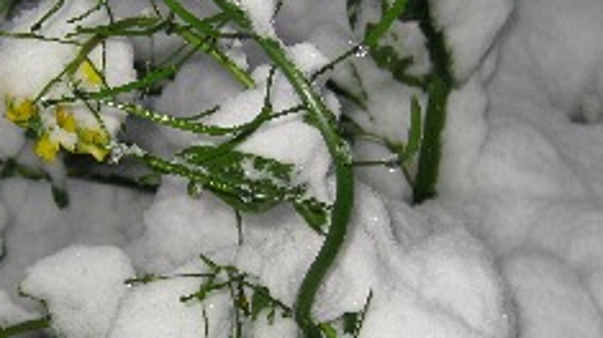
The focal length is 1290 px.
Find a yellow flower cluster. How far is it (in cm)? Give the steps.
Position in the image: (60, 126)
Edge pixels: (3, 106), (109, 144)
Size in the image = √((109 − 3)² + (144 − 106)²) = 113 px
True size ≈ 4.4 cm
Distance from the camera = focal length × true size / size in the image = 1290 × 4.4 / 113 = 50.2 cm
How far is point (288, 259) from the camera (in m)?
0.591
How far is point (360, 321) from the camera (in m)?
0.568
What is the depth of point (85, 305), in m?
0.635
